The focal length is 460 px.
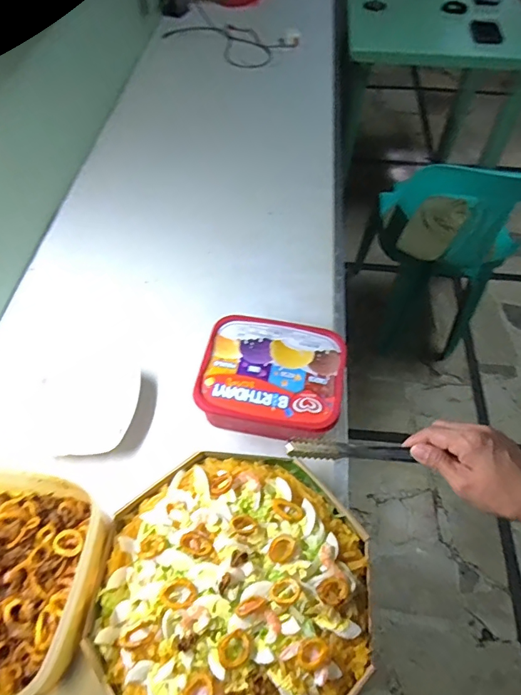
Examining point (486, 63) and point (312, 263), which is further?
point (486, 63)

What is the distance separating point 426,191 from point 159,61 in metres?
0.844

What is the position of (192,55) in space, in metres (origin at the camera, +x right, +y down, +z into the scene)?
(-0.198, -0.850, 1.338)

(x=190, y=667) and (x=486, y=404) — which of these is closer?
(x=190, y=667)

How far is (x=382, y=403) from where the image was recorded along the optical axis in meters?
1.458

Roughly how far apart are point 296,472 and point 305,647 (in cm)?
19.3

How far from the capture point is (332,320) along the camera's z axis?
30.48 inches

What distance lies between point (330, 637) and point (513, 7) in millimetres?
1901

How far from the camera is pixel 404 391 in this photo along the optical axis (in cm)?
149.5

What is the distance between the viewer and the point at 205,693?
1.457 feet

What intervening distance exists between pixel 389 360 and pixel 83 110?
1148mm

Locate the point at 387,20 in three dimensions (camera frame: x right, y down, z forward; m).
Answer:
(0.451, -1.157, 1.630)

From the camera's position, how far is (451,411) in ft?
4.865

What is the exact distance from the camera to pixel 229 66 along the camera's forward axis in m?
1.283

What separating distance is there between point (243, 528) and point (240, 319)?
298 millimetres

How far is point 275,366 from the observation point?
0.636 meters

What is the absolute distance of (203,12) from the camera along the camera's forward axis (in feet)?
4.793

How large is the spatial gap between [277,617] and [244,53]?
1.400m

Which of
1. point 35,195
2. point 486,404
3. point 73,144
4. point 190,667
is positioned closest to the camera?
point 190,667

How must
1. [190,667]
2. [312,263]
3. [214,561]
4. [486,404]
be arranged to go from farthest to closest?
[486,404], [312,263], [214,561], [190,667]

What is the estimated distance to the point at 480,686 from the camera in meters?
1.071

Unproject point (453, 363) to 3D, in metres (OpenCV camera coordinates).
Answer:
(0.656, 0.054, 1.569)

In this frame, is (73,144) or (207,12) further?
(207,12)
